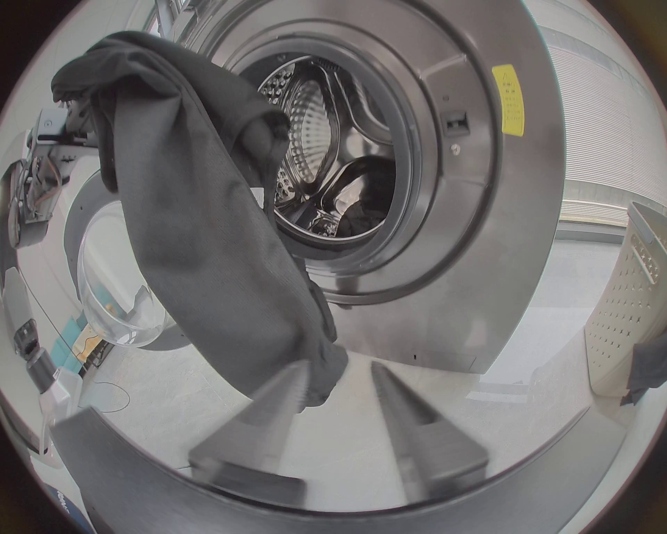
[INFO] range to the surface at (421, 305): 245 millimeters
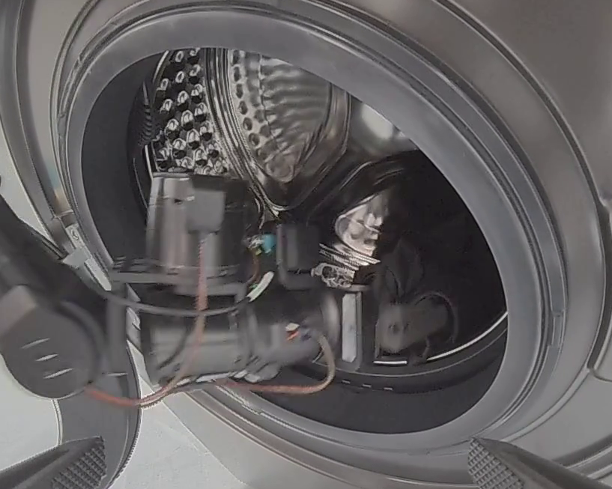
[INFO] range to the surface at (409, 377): 310 millimeters
